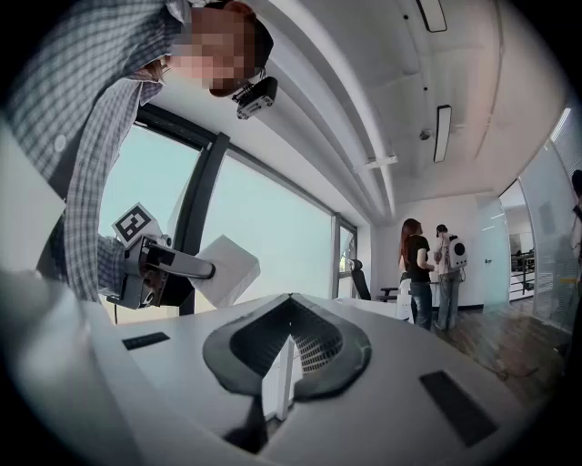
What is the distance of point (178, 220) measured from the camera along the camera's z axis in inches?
22.17

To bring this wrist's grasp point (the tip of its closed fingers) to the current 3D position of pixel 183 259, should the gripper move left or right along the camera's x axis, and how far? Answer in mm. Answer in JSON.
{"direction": "left", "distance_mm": 153}

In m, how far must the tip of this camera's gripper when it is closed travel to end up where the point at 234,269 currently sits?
0.140

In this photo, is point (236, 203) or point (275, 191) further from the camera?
point (275, 191)

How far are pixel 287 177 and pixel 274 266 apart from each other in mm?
792

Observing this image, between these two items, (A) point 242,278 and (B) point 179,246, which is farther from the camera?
(B) point 179,246

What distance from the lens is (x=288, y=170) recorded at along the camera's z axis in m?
1.099

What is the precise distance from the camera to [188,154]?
2.085 feet

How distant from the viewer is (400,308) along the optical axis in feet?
1.438

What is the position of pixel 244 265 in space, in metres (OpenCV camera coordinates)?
(-0.081, 0.062, 0.227)

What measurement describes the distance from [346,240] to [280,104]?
2.428 m

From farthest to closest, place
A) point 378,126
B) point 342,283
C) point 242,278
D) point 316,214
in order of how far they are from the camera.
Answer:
point 342,283, point 316,214, point 378,126, point 242,278

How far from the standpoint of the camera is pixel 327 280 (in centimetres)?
175.5

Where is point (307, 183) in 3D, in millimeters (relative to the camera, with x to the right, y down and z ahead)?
(159, -441, 1267)

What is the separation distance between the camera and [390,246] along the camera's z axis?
289.4 centimetres

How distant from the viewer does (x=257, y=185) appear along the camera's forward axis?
1.077 meters

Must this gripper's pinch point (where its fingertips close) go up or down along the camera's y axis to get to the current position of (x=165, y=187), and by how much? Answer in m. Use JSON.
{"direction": "up", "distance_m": 0.273}

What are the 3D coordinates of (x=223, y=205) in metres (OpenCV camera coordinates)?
(-0.450, -0.162, 0.852)

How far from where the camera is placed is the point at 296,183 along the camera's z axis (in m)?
1.286

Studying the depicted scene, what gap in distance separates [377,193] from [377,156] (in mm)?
771

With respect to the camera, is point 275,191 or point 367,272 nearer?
point 275,191

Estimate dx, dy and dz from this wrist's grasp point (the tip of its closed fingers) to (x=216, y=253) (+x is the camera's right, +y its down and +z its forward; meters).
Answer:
(-0.123, -0.011, 0.115)

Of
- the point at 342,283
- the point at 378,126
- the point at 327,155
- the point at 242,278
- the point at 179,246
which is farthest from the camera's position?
the point at 342,283

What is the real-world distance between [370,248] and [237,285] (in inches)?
104.15

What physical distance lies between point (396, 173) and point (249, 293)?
11.998 ft

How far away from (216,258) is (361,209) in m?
2.245

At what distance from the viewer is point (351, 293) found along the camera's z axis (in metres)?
2.370
